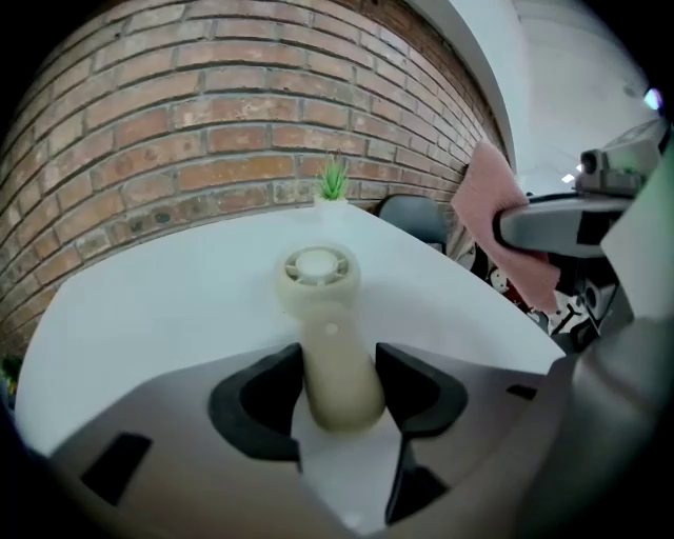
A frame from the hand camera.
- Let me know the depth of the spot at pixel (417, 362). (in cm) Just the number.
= 6.4
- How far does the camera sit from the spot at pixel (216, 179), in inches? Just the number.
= 9.0
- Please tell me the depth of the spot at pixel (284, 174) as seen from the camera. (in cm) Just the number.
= 29.7
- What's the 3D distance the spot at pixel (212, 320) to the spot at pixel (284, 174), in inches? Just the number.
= 12.0
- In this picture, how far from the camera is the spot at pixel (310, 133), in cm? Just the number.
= 27.1
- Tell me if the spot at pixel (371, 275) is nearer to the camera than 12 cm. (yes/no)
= No
